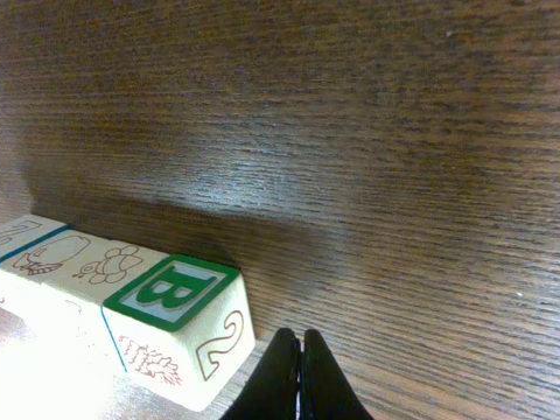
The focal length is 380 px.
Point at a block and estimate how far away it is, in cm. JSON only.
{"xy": [176, 314], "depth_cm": 10.1}
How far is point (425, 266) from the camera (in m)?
0.09
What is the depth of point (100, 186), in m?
0.14
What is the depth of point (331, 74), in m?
0.08
